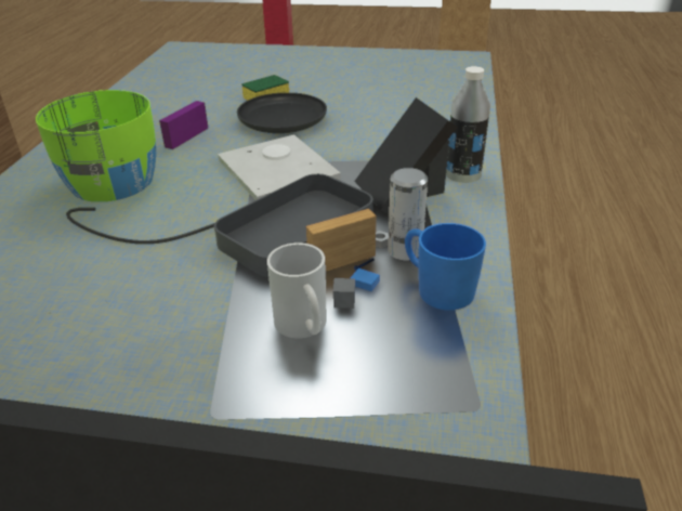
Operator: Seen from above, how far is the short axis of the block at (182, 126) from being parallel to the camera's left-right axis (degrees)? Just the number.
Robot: 29
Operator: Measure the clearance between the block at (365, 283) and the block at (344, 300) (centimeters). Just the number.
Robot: 1.6
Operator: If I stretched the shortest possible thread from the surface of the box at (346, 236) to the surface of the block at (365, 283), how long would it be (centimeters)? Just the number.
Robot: 3.1
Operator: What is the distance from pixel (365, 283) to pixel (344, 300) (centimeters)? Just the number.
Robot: 4.9
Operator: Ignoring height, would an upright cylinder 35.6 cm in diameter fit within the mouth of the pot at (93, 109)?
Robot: No.
